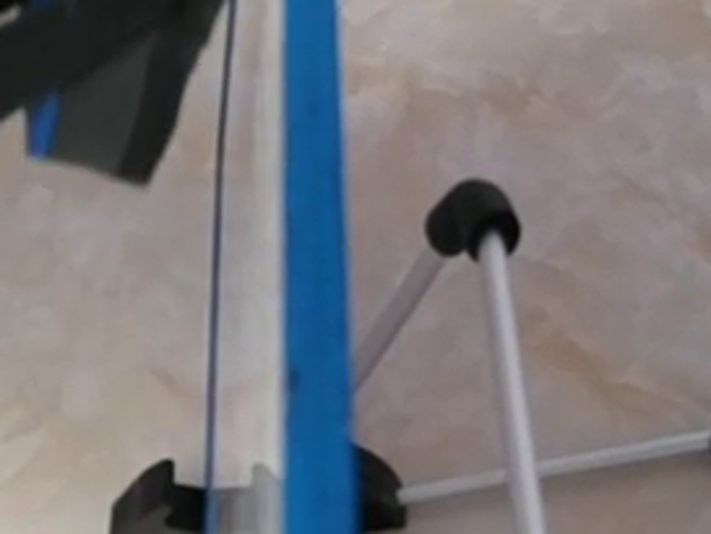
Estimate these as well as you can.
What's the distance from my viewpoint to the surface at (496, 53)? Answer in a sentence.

The depth is 41.3cm.

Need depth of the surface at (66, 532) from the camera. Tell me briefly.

Roughly 35.8cm from the viewpoint.

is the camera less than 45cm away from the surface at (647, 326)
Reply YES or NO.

YES

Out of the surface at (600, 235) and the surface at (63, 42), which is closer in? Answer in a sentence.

The surface at (63, 42) is nearer the lens.

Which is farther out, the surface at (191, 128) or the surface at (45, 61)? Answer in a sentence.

The surface at (191, 128) is the farther one.

